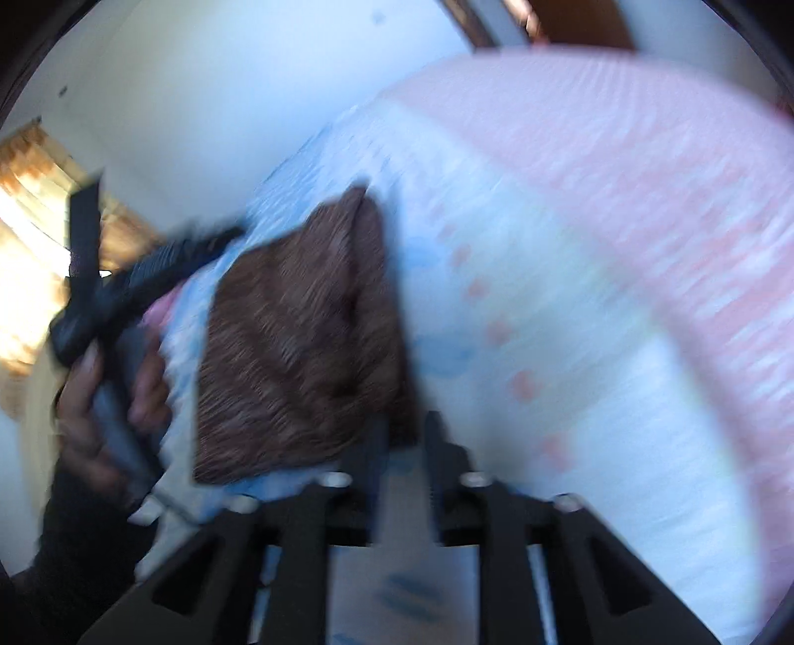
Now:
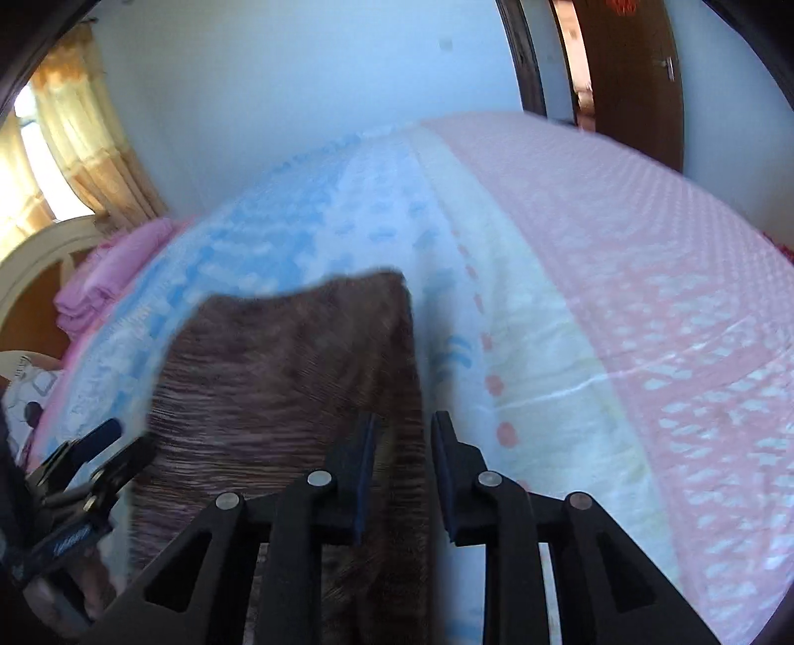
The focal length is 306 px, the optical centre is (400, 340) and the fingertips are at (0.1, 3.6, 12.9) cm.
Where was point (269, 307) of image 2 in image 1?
[274, 251]
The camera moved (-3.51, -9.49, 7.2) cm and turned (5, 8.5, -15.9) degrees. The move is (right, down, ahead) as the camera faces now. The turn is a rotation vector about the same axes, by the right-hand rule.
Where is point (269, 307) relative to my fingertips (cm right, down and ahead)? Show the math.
In image 1: (274, 251)
Lens distortion: too large to triangulate
Depth by eye ≈ 22.5 cm
Right of the camera ≈ -10.4 cm
Down from the camera ≈ -2.7 cm
From the fingertips = (right, down, depth) - fingertips = (-10.4, -2.7, 22.5) - (0.1, 3.6, 12.9) = (-10.5, -6.3, 9.6) cm
Would closing now pinch that exact spot? no
